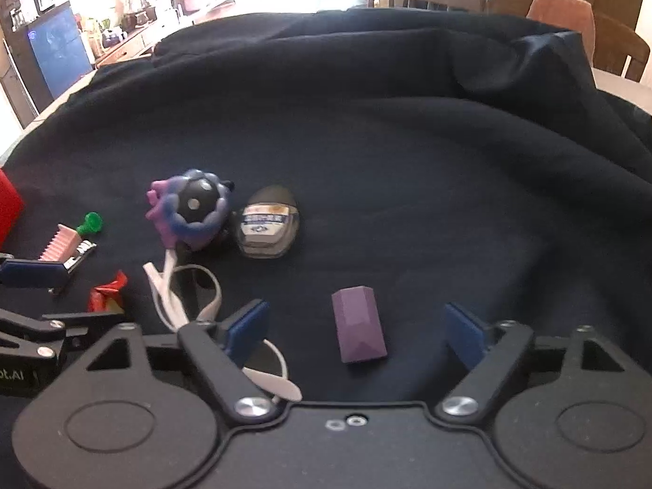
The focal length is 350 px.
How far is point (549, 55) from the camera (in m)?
0.225
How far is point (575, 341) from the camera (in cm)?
7.5
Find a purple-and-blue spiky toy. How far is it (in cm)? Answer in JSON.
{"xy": [191, 203], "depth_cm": 18.4}
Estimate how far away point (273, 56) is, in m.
0.293
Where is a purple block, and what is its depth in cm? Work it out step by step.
Position in the image: (355, 313)
Endpoints: (336, 328), (379, 320)
Apparent span = √((379 - 336)² + (328 - 320)²) = 44 px
True span ≈ 2.1 cm
Distance from the camera = focal length · true span / apparent span = 350 · 2.1 / 44 = 16.7 cm
